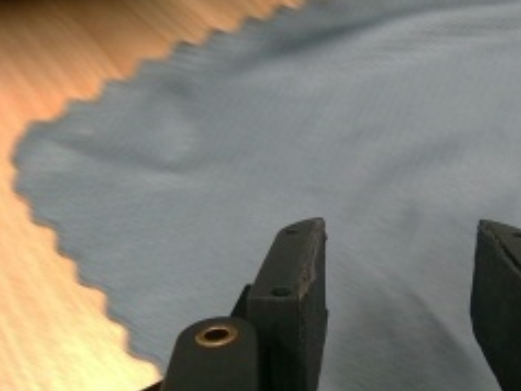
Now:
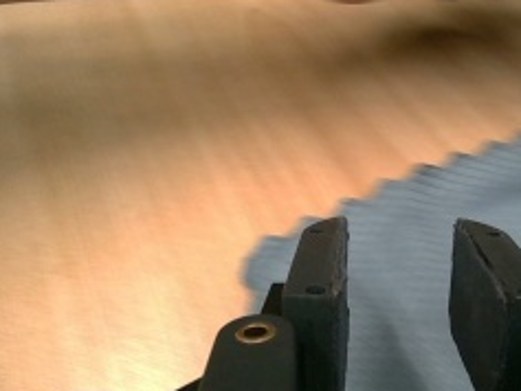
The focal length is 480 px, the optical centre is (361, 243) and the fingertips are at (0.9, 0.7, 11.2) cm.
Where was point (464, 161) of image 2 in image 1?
[219, 38]
